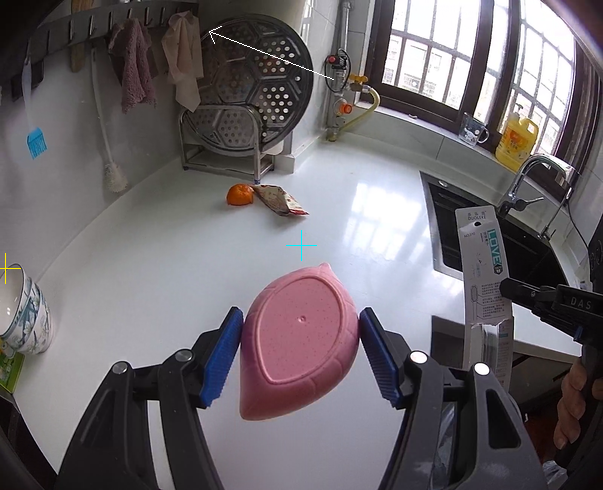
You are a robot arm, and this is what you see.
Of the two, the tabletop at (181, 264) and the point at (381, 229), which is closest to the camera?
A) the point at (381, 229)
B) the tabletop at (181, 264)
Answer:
B) the tabletop at (181, 264)
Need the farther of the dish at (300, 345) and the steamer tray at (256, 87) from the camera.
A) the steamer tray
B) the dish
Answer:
A) the steamer tray
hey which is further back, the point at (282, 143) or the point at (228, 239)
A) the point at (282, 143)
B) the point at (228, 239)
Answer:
A) the point at (282, 143)
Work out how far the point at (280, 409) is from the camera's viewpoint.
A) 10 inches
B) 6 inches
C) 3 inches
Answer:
C) 3 inches
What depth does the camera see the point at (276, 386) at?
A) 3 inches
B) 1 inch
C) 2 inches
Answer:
A) 3 inches
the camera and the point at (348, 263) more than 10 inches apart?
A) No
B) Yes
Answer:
B) Yes
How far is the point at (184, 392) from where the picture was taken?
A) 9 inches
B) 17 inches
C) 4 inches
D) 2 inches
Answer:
D) 2 inches
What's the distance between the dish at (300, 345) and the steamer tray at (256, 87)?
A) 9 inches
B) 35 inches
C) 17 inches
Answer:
C) 17 inches
